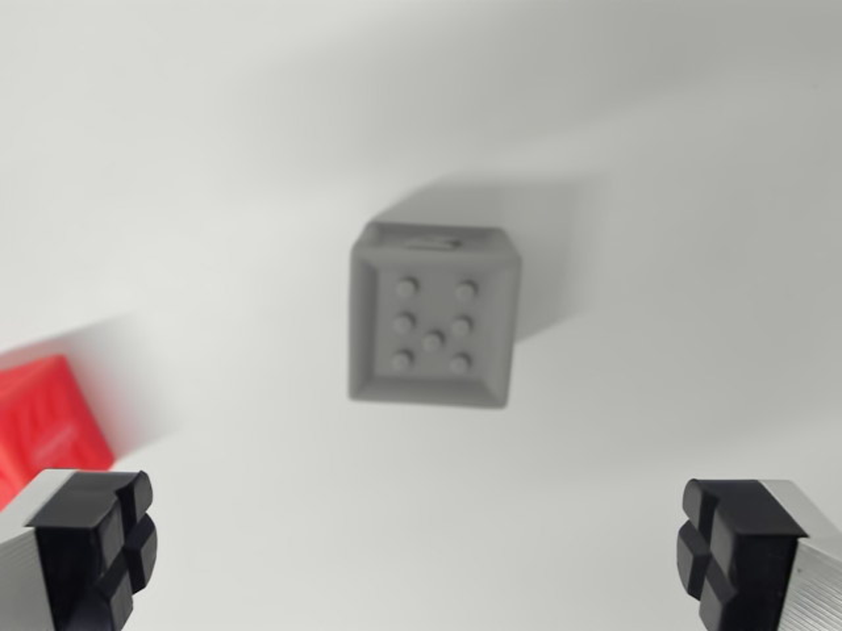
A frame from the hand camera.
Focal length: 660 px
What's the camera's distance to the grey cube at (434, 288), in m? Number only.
0.218
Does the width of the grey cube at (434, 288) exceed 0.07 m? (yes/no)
no
